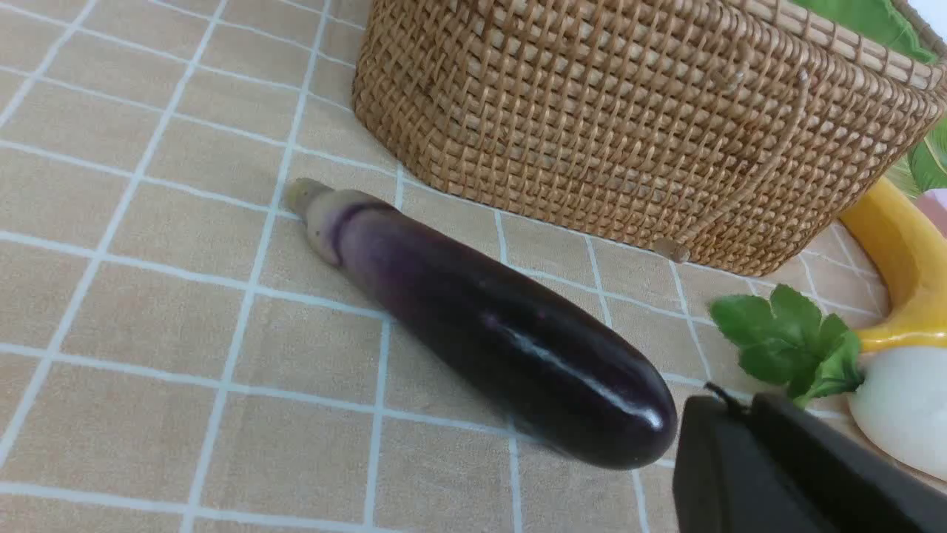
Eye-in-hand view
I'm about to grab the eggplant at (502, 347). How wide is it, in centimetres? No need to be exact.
4
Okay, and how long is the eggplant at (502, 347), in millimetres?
171
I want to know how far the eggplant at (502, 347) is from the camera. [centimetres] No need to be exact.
21
